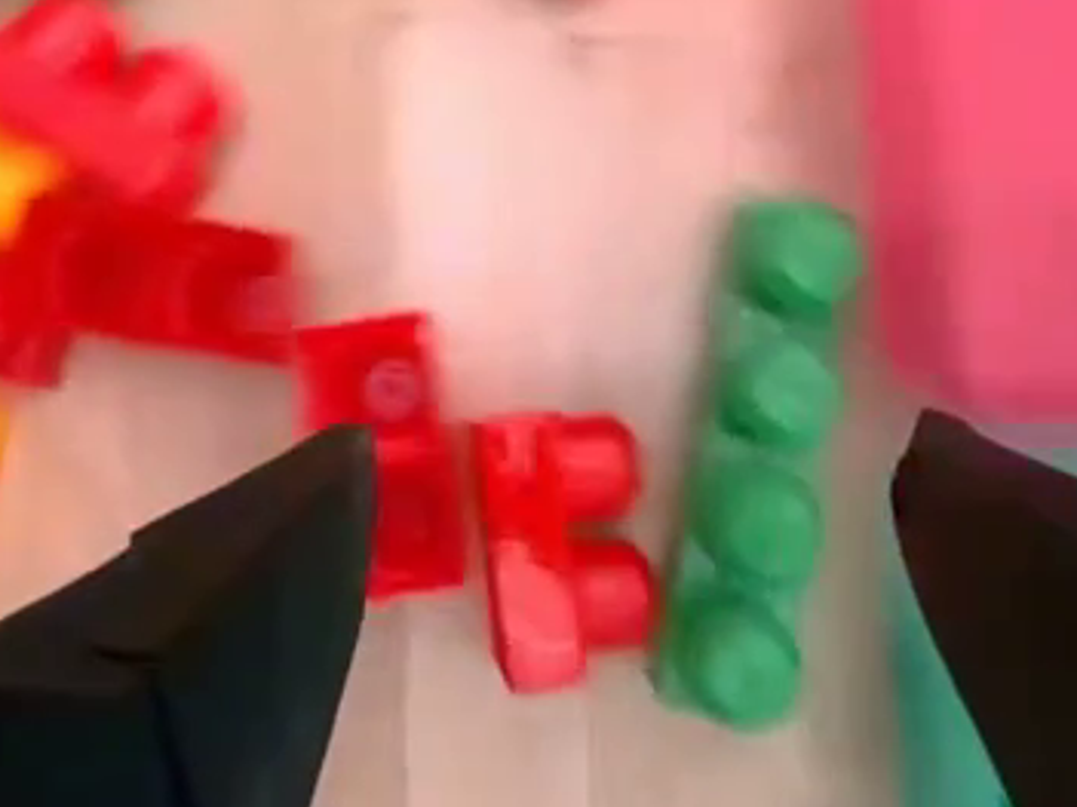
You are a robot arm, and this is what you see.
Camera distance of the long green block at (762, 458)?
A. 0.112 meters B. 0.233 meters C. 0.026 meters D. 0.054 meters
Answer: B.
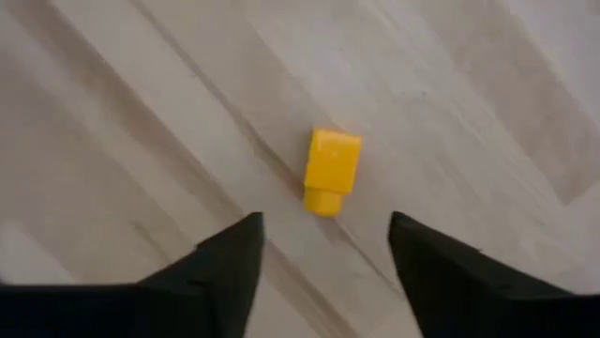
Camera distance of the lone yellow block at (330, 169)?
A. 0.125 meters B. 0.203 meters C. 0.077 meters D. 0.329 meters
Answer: B.
